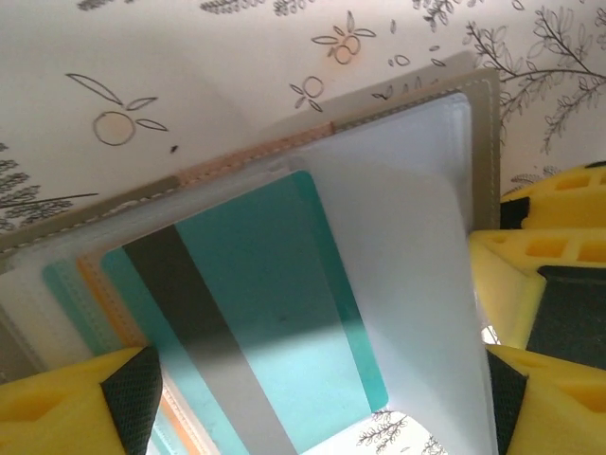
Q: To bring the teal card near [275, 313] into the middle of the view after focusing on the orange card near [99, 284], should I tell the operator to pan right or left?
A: right
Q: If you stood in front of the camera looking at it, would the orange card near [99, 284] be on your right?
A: yes
